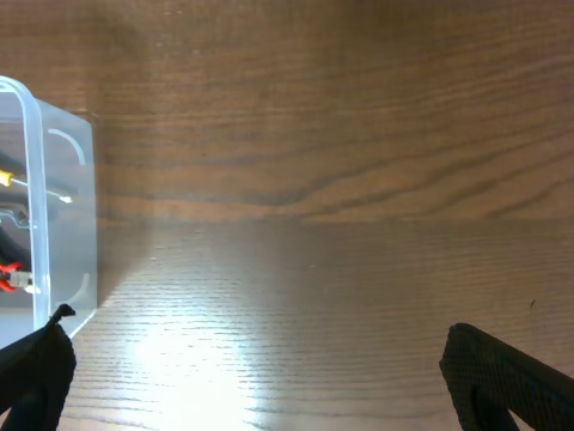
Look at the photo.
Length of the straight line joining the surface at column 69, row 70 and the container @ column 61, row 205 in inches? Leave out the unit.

4.7

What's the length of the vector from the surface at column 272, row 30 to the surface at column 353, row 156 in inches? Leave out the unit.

4.5

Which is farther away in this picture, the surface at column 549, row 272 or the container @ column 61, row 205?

surface at column 549, row 272

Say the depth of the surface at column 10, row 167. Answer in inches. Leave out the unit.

11.8

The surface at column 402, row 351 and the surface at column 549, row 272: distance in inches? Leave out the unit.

5.1

